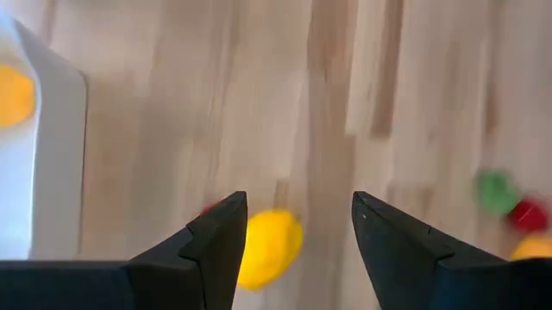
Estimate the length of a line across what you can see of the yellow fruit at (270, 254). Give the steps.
Physical span: about 5.5 cm
Edge pixels: (265, 284), (279, 209)
Span in pixels = sqrt((279 - 265)^2 + (284 - 209)^2) = 76 px
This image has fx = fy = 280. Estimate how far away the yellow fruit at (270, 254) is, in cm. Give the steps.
Depth = focal length * physical span / span in pixels = 280 * 5.5 / 76 = 20.3 cm
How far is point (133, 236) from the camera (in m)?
0.234
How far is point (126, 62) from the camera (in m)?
0.242
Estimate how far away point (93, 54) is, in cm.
24.0
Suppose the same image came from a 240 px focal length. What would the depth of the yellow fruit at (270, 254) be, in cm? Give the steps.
Depth = focal length * physical span / span in pixels = 240 * 5.5 / 76 = 17.4 cm
